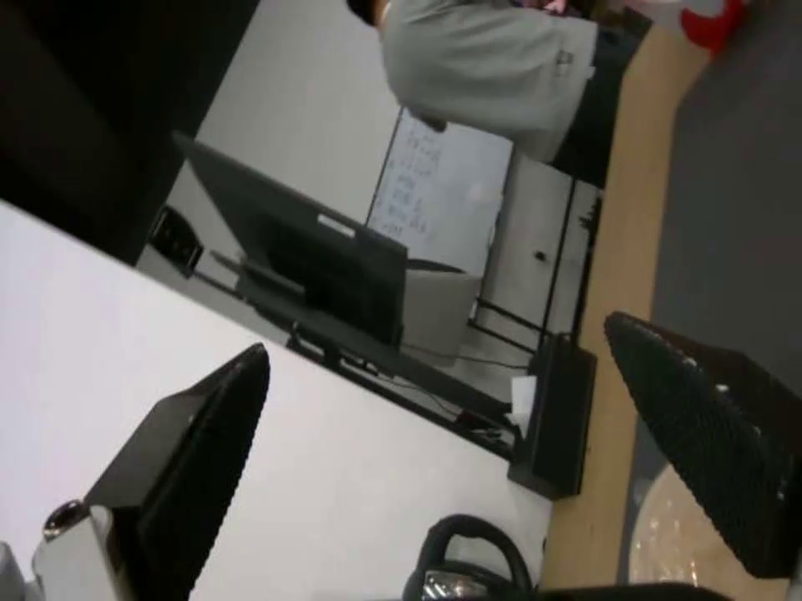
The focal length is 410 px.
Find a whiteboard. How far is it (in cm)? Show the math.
Position in the image: (441, 184)
Endpoints: (381, 176), (499, 210)
Size in pixels = sqrt((499 - 381)^2 + (210 - 176)^2) = 123 px
Actual size ≈ 88.4 cm
Distance from the camera = focal length * actual size / size in pixels = 410 * 88.4 / 123 = 294.7 cm
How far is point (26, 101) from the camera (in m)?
2.376
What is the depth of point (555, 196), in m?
3.274
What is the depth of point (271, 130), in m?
3.189
